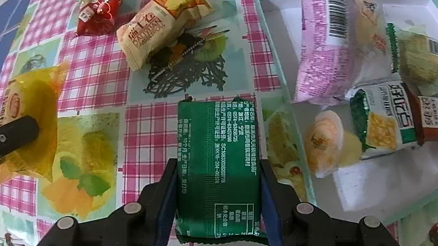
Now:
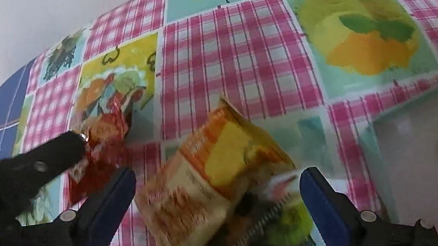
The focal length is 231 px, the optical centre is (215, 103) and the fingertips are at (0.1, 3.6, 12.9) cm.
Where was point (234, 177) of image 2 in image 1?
[179, 6]
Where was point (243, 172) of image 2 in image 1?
[184, 6]
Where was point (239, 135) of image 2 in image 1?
out of view
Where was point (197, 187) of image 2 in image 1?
[159, 11]
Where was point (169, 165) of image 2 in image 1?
[145, 7]
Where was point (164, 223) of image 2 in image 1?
[136, 31]
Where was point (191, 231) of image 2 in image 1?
[151, 35]
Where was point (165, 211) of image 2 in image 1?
[139, 24]
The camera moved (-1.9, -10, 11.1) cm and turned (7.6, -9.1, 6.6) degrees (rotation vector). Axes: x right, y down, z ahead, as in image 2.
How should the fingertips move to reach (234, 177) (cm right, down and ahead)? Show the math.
Same point in image 1: (179, 6)
Lens distortion: too large to triangulate
Depth ≈ 11.1 cm
Right of the camera ≈ 1.0 cm
Down from the camera ≈ 3.7 cm
From the fingertips = (right, down, depth) − fingertips = (1.0, 3.7, 11.1) − (0.1, 3.6, 12.9) = (0.9, 0.1, -1.8) cm
Between the fingers? yes
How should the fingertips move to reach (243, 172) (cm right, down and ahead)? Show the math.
Same point in image 1: (184, 6)
Lens distortion: too large to triangulate
Depth ≈ 11.2 cm
Right of the camera ≈ 1.4 cm
Down from the camera ≈ 3.5 cm
From the fingertips = (right, down, depth) − fingertips = (1.4, 3.5, 11.2) − (0.1, 3.6, 12.9) = (1.3, -0.1, -1.7) cm
Between the fingers? yes
